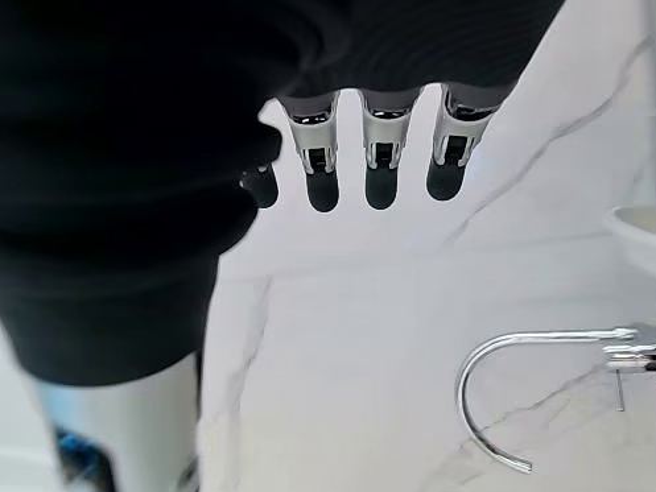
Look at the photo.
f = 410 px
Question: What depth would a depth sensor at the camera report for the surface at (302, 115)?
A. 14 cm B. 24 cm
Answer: A

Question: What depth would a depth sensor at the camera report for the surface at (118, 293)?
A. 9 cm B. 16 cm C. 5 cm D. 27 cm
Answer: C

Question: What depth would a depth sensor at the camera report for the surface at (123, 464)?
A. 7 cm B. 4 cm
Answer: A

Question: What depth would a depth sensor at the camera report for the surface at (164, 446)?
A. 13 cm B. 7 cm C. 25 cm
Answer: B

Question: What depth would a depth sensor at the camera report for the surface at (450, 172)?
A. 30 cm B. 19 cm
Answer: B

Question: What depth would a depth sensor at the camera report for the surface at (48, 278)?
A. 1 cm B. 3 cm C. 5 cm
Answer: C

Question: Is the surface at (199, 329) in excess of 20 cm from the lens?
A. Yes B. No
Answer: B

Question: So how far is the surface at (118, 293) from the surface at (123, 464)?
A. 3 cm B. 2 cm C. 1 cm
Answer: A

